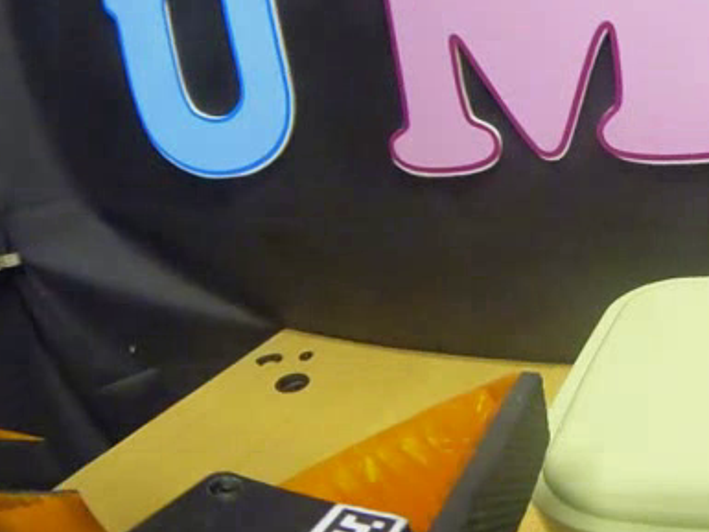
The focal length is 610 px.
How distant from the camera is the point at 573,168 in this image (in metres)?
0.459

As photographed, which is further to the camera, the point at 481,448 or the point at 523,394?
the point at 523,394

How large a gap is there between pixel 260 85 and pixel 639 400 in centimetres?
50.8

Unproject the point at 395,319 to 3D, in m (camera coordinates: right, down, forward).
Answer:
(0.049, 0.075, 0.764)

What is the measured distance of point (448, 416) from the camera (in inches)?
5.39

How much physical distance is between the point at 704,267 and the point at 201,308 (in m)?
0.780

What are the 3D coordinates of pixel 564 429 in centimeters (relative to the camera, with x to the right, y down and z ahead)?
(6.7, 6.8, 19.7)

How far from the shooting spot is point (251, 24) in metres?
0.553

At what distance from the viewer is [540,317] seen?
0.620 meters

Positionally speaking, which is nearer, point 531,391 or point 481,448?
point 481,448

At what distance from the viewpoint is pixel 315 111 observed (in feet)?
1.885

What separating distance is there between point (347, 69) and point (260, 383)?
1.750 ft

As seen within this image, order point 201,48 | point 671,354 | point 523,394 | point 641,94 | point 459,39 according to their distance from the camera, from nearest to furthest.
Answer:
point 523,394 → point 671,354 → point 641,94 → point 459,39 → point 201,48

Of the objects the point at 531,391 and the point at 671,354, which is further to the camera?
the point at 671,354

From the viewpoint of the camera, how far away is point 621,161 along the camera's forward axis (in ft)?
1.412

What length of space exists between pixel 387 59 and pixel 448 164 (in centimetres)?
11.9

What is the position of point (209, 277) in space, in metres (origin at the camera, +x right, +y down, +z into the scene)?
(-0.237, 0.031, 0.924)

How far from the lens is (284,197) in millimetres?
682

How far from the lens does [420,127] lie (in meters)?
0.515

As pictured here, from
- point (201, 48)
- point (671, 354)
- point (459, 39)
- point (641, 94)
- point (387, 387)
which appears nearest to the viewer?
point (671, 354)

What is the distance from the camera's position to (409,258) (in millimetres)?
650

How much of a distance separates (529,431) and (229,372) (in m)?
0.824

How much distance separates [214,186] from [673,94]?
0.556 meters
